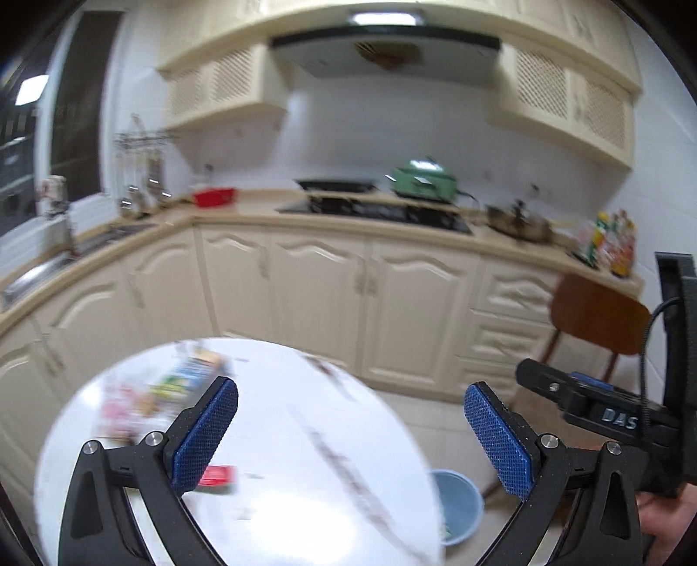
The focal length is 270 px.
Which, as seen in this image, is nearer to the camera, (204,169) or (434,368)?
(434,368)

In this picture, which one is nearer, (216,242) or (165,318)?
(165,318)

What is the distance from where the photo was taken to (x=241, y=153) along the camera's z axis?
148.5cm

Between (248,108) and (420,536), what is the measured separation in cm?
171.2

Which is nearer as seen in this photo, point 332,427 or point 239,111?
point 332,427

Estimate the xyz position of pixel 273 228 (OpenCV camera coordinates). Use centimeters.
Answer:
(-30.5, -32.0, 106.3)

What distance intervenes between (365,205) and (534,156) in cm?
99.3

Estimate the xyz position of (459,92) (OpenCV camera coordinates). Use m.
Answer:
(0.575, -1.114, 1.018)

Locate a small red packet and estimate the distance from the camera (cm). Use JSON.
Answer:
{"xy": [216, 477], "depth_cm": 22.2}

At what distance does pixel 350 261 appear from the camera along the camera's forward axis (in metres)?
1.045

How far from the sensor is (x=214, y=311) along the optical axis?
1.338 metres

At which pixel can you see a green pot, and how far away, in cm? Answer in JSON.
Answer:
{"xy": [425, 180], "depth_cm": 89.9}

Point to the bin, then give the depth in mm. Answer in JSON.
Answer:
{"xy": [458, 505], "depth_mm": 686}

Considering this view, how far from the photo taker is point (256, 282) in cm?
121.2

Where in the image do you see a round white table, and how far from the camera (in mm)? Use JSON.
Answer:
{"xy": [279, 444], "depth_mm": 271}

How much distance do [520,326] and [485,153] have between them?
2.962 feet

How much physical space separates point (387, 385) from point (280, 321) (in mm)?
598

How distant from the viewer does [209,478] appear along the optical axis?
0.218 metres

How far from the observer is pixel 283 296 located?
1207mm

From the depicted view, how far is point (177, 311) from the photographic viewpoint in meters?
1.067

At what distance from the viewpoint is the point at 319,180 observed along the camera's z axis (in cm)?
103.9
